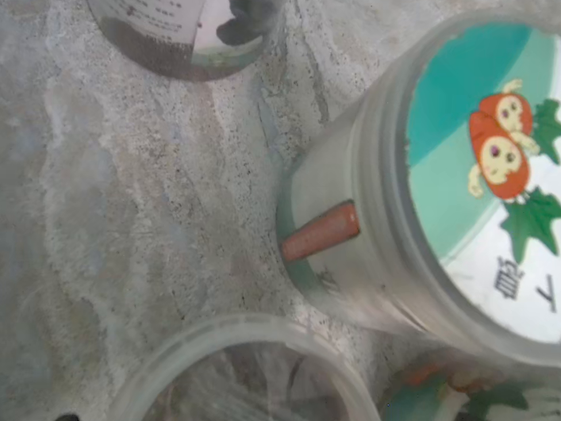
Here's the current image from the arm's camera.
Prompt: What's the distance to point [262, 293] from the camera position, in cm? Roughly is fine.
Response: 16 cm

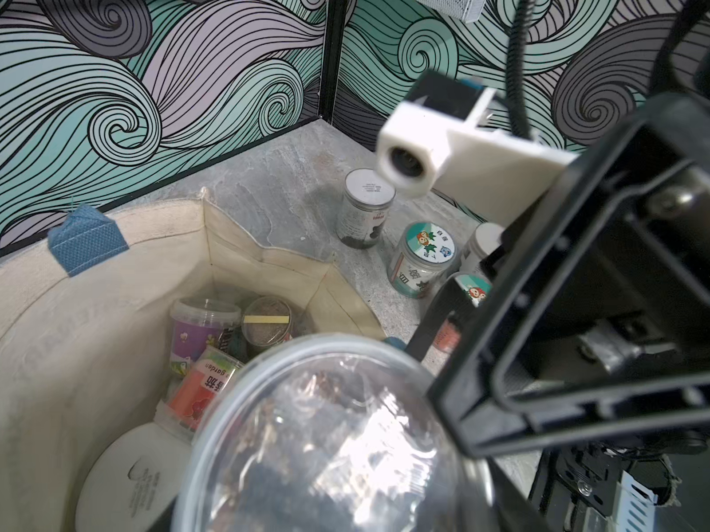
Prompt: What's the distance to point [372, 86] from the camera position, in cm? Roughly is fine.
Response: 72 cm

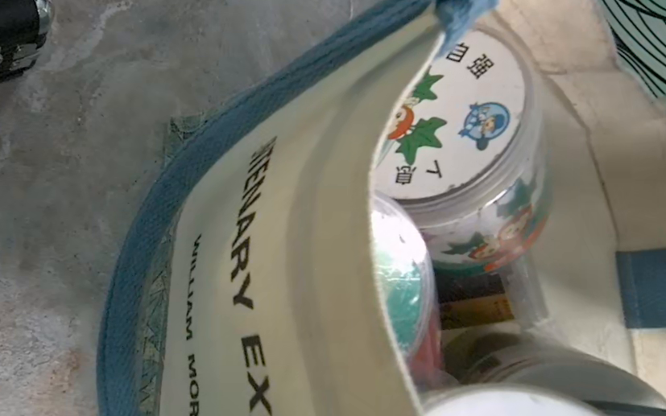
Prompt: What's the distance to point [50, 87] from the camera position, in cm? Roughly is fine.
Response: 32 cm

